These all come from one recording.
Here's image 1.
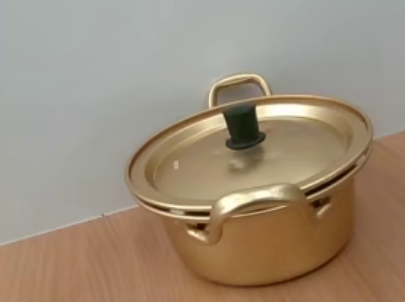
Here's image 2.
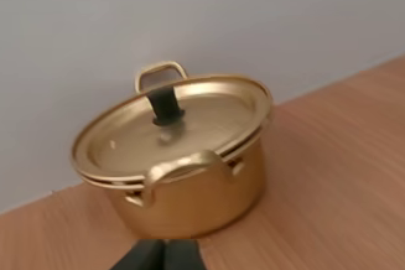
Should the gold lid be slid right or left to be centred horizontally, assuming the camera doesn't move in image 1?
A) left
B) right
A
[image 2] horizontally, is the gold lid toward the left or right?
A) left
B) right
A
